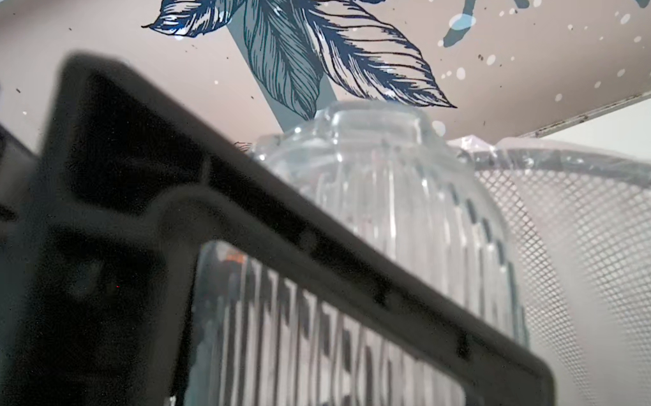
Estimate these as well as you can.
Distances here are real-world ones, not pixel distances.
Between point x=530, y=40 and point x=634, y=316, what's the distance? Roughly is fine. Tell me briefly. It comes to 0.43 m.
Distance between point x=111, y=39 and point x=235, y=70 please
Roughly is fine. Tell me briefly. 0.13 m or so.
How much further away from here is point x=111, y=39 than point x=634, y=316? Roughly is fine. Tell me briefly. Point x=111, y=39 is 0.33 m farther back.
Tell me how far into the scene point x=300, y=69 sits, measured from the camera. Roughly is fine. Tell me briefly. Maybe 0.55 m.
